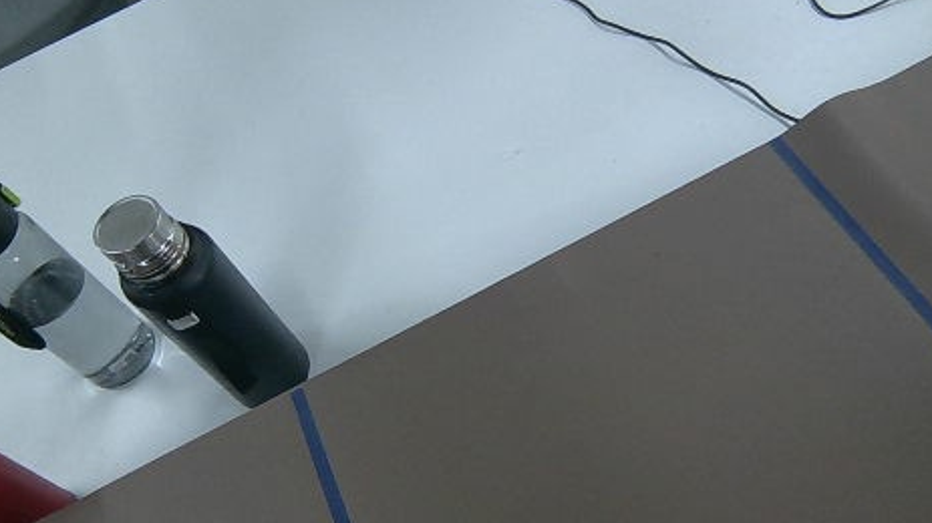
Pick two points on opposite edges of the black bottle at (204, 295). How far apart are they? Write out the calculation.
True size ~ 6.6 cm
Edges: (167, 333), (234, 266)
Apparent size = sqrt((234 - 167)**2 + (333 - 266)**2) = 95 px
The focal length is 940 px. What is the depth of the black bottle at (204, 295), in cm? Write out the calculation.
Distance from the camera = focal length * true size / apparent size = 940 * 6.6 / 95 = 65.3 cm
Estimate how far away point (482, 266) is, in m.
0.825
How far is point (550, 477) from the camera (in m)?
0.603
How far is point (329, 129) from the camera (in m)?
0.954
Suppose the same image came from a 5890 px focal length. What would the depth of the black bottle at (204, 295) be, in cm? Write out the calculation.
Distance from the camera = focal length * true size / apparent size = 5890 * 6.6 / 95 = 409.2 cm
